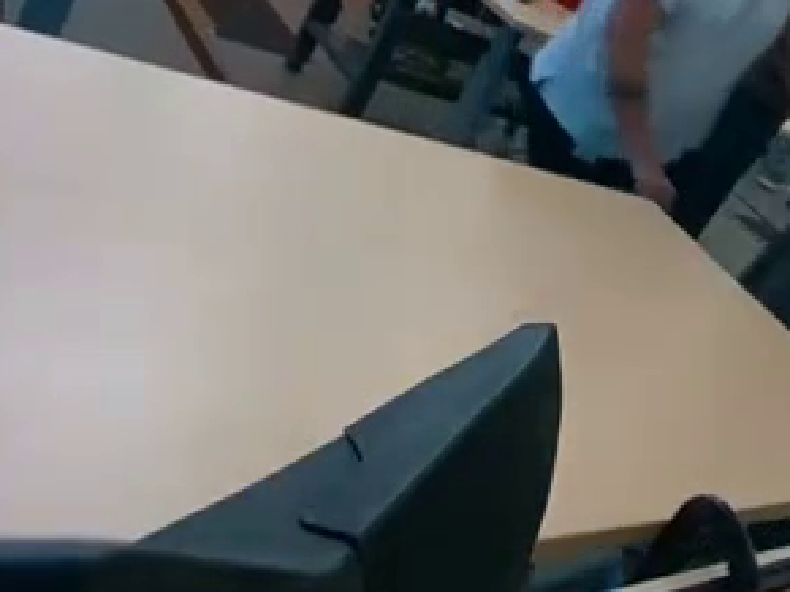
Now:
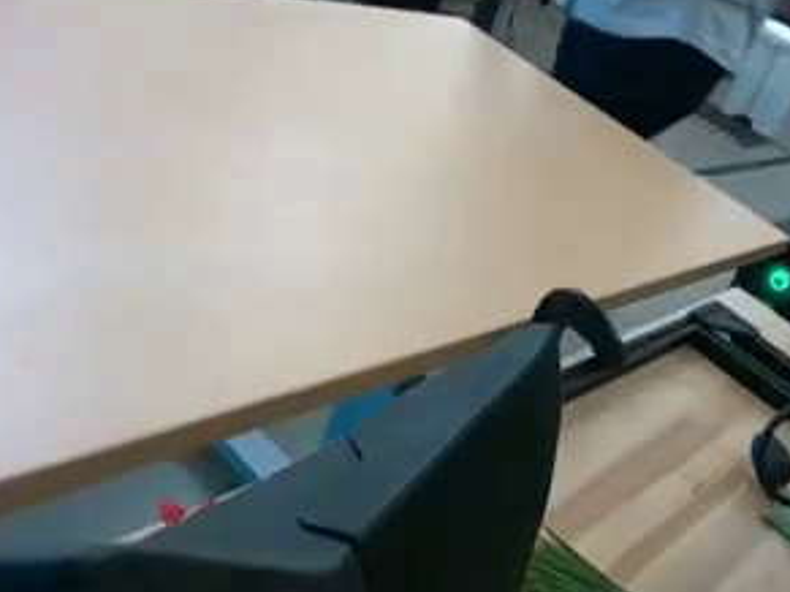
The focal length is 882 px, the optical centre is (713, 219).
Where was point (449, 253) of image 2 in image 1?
[601, 435]
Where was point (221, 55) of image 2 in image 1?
[435, 207]
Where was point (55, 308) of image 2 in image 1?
[244, 428]
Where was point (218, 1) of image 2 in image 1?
[443, 156]
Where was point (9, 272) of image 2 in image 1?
[215, 387]
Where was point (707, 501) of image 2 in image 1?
out of view
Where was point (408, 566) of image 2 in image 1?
on the gripper
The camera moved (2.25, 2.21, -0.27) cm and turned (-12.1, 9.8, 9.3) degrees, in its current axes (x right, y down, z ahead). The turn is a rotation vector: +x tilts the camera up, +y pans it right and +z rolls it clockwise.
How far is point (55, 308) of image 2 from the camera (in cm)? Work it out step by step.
In image 1: (244, 428)
Lens distortion: too large to triangulate
Estimated depth ≈ 56.0 cm
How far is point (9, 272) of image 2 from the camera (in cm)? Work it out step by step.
In image 1: (215, 387)
Lens distortion: too large to triangulate
Estimated depth ≈ 56.8 cm
